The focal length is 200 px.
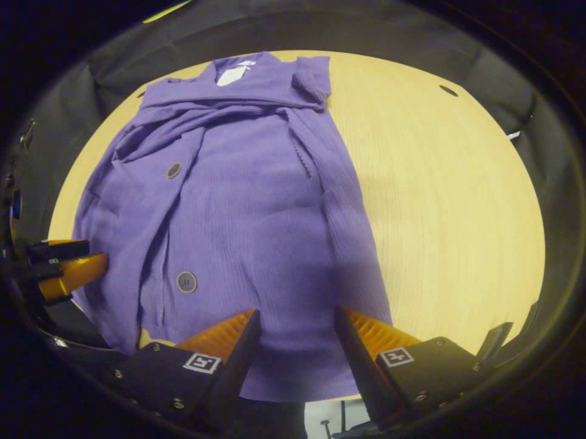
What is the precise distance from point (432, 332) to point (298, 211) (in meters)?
0.171

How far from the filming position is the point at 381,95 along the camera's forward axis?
0.744 ft

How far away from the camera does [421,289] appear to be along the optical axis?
0.127 metres

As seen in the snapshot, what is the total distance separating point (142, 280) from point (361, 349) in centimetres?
18.3

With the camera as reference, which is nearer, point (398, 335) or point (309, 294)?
point (398, 335)

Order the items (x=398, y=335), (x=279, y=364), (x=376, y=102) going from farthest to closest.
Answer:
(x=376, y=102) > (x=279, y=364) > (x=398, y=335)

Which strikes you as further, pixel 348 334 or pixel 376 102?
pixel 376 102

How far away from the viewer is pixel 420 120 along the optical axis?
0.202 metres

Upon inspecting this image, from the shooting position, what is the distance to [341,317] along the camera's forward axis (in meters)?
0.115

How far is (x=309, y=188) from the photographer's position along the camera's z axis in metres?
0.153

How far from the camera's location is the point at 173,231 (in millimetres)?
150

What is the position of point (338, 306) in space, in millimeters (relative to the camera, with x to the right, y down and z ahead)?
(33, 72, 126)

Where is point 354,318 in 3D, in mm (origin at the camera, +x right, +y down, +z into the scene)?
(42, 76, 112)

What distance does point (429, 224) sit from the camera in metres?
0.147

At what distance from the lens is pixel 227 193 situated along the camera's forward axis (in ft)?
0.517

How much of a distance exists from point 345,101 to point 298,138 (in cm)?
13.0

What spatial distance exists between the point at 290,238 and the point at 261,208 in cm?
3.5

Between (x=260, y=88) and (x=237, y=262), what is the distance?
225 millimetres

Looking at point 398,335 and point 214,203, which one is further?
point 214,203

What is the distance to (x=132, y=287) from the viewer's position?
0.401 ft

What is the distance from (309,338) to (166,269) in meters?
0.134

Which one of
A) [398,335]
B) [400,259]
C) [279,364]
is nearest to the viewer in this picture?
[398,335]

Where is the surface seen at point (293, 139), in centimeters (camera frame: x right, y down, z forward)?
(0.0, -8.6, 17.0)
